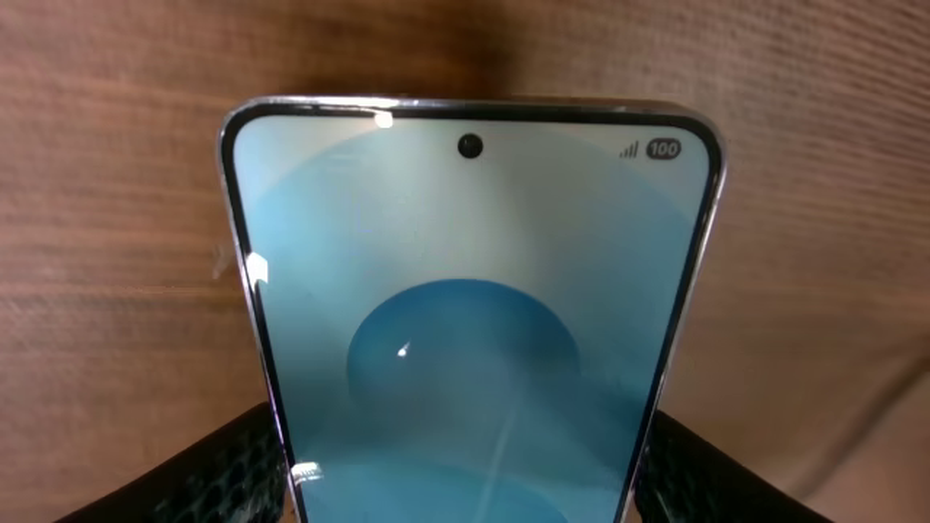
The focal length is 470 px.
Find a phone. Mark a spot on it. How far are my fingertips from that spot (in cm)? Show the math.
Where the fingertips would meet: pixel (460, 429), depth ~ 9.5 cm
Phone: pixel (472, 233), depth ~ 7.0 cm
Forward = object depth - fingertip depth = 7.0 - 9.5 = -2.5 cm
Right of the fingertips ~ 0.2 cm
Down from the fingertips ~ -3.8 cm
Distance = sqrt(forward**2 + right**2 + down**2) = sqrt((-2.5)**2 + 0.2**2 + (-3.8)**2) = 4.6 cm
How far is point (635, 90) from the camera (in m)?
0.092
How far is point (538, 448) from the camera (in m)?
0.089
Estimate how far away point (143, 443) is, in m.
0.110
